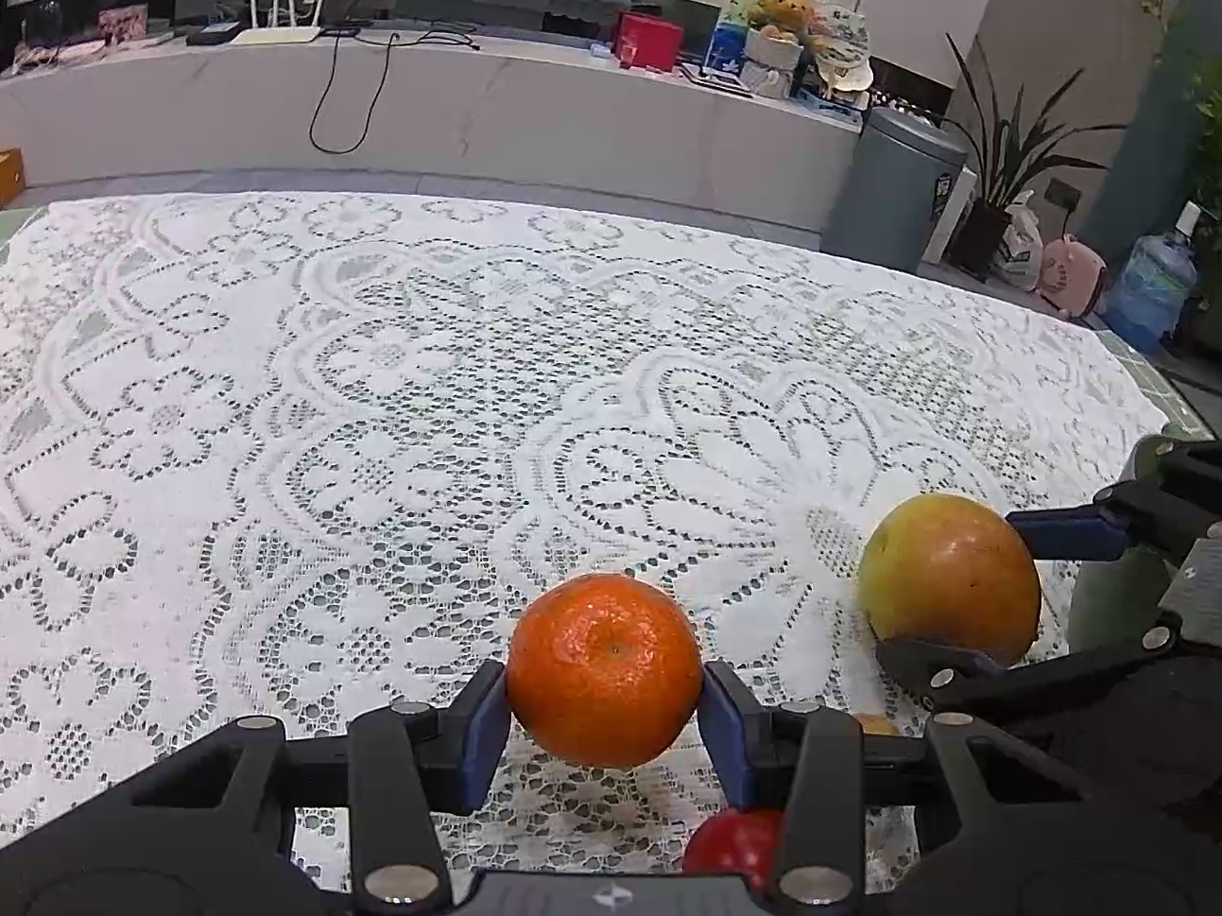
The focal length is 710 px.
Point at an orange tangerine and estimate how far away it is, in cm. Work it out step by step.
Position in the image: (605, 669)
Edge pixels: (514, 630), (692, 712)
Apparent size = √((692 - 514)² + (712 - 630)²) = 196 px
True size ≈ 3.9 cm
Depth = focal length × true size / apparent size = 710 × 3.9 / 196 = 14.1 cm
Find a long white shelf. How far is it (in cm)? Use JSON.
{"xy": [418, 106], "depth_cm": 131.6}
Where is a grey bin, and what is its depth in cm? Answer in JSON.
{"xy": [891, 193], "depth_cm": 140.1}
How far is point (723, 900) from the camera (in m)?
0.06
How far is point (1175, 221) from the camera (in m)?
1.90
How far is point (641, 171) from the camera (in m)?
1.51
